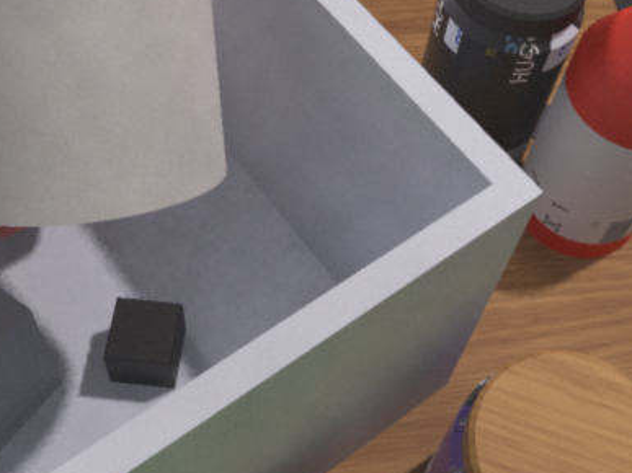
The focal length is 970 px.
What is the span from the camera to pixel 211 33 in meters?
0.30

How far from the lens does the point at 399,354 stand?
34.6 centimetres

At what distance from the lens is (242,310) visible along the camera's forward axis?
0.46 meters

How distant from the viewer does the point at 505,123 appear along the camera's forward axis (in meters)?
0.45

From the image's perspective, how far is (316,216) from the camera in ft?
1.46

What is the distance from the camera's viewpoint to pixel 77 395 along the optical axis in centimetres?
43.5
